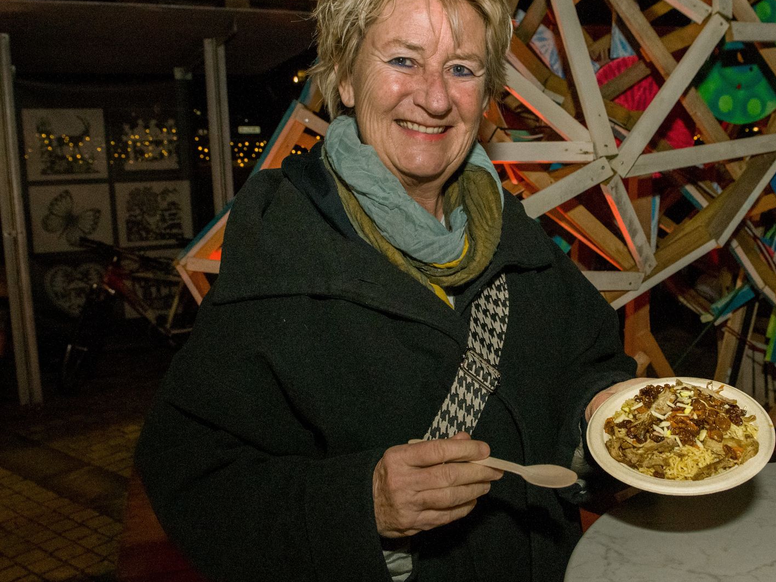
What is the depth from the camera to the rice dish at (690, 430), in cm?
157.3
